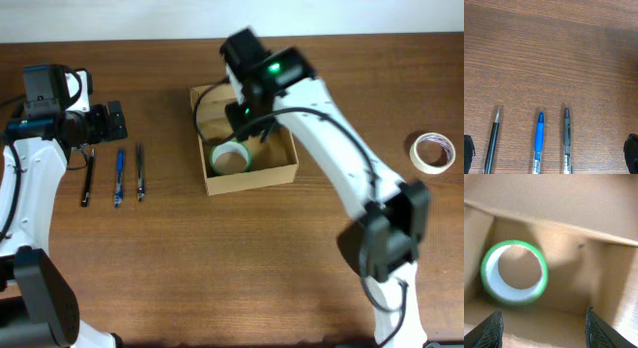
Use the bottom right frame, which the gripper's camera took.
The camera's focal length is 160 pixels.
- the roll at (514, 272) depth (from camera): 258 millimetres
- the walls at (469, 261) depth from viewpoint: 191 millimetres
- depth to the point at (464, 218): 155 millimetres
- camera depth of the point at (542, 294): 265 millimetres
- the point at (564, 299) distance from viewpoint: 266 millimetres
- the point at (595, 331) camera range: 78 millimetres
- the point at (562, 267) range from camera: 258 millimetres
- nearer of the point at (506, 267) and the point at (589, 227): the point at (589, 227)
